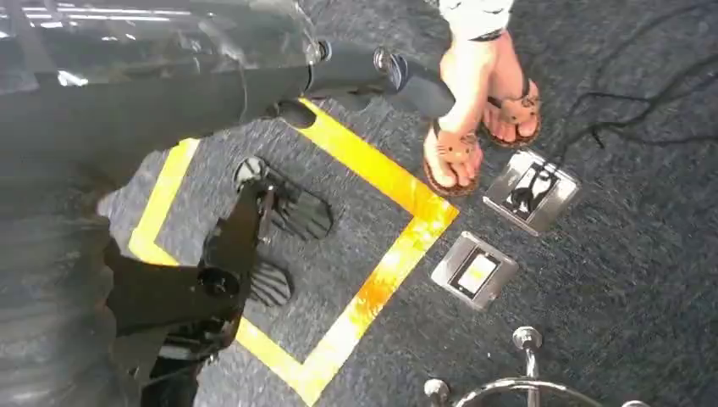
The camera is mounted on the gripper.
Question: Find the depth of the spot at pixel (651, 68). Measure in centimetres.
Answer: 55.9 cm.

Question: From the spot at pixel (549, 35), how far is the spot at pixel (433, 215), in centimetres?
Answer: 36.6 cm.

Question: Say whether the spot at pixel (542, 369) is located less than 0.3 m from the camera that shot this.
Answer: No.

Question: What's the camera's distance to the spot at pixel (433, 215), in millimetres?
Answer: 708 mm.

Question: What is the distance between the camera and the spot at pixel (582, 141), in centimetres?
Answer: 60.6 cm.

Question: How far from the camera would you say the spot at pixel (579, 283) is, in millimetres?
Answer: 646 mm.

